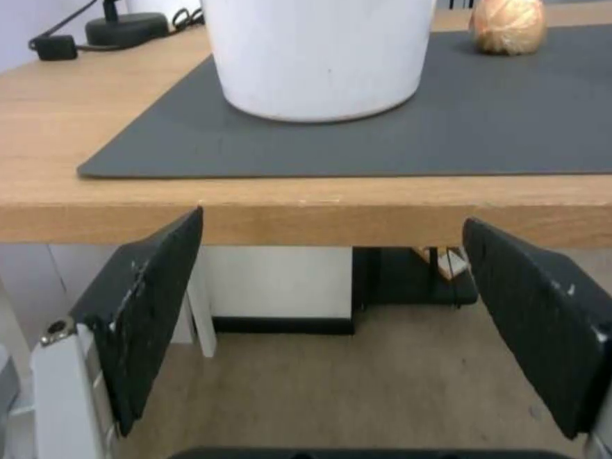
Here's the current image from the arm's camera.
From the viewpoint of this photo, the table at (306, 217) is 20.2 centimeters away.
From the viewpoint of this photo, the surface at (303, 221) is 20.3 centimeters away.
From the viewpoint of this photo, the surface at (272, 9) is 23.3 centimeters away.
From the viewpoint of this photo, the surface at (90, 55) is 55.2 centimeters away.
